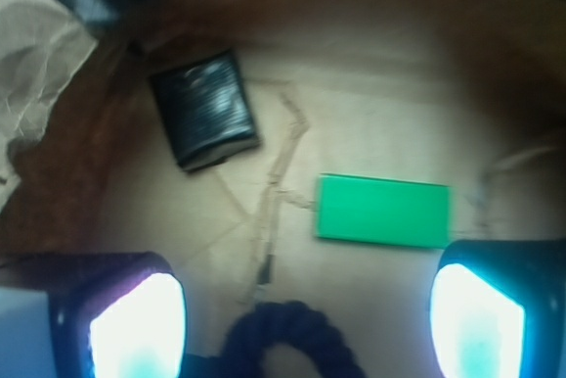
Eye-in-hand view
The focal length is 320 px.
I'm curious how wide the green block is. [centimeters] Answer in JSON.
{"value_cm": 2.9}
Along whichever side is longest, how long is the green block? [centimeters] Answer in JSON.
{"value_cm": 5.9}
